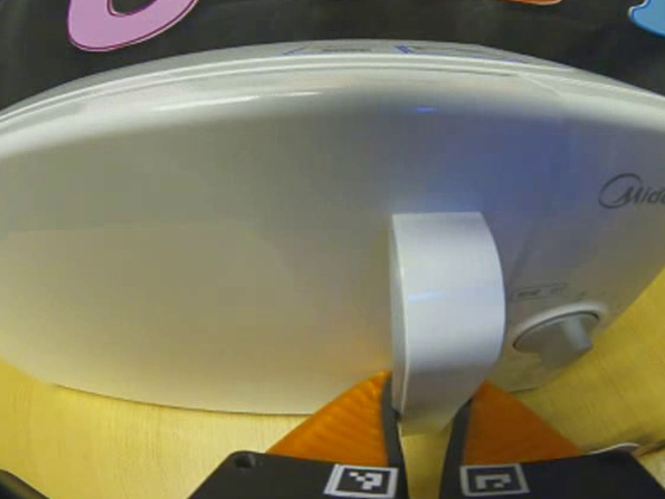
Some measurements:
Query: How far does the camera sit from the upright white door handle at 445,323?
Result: It's about 7 cm away.
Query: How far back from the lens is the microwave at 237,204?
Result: Roughly 9 cm from the viewpoint.
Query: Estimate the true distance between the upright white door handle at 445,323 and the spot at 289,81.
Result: Approximately 6 cm.
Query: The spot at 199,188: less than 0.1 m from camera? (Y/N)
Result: Y
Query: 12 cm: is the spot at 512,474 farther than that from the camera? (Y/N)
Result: N
